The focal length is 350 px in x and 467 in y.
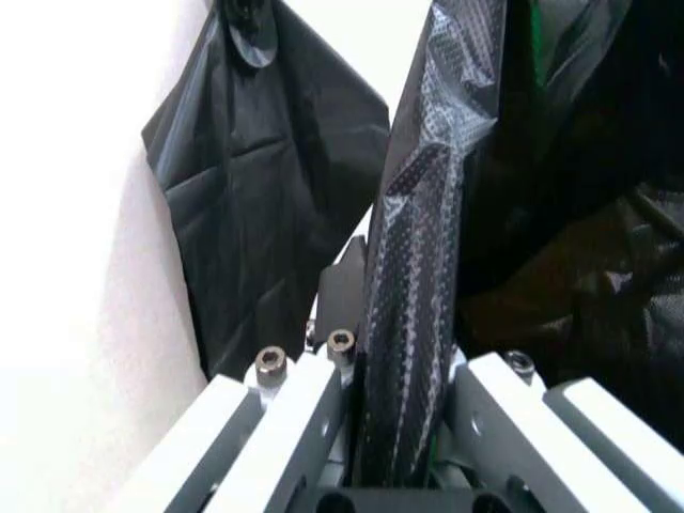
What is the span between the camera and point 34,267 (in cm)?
26.8

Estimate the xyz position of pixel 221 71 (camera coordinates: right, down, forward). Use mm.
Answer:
(-114, -136, 332)

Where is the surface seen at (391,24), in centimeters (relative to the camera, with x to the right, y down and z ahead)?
(7.7, -26.3, 51.5)

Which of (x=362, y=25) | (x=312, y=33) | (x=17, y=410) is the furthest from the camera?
(x=362, y=25)

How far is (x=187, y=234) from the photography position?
0.29 meters

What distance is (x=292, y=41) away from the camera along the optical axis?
1.221 feet

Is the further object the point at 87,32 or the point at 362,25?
the point at 362,25

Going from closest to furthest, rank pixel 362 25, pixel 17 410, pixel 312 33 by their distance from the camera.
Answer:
pixel 17 410 < pixel 312 33 < pixel 362 25

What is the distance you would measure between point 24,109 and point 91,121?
0.134 ft

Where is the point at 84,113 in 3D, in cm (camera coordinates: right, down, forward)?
(-20.9, -8.9, 28.1)

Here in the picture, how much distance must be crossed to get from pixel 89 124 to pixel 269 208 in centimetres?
17.6

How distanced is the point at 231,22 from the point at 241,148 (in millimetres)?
88

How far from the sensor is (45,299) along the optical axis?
0.27 m

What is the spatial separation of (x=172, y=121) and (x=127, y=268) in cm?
10.9

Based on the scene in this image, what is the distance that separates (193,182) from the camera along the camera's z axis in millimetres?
302

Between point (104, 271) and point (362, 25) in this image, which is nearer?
point (104, 271)

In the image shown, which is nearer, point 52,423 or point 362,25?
point 52,423

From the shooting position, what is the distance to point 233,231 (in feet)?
1.18

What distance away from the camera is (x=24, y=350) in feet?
0.88

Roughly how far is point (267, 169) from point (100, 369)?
21.5cm

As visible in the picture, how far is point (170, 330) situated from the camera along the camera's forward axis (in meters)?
0.34

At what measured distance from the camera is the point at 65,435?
290 mm

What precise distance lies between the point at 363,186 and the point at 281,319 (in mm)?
158
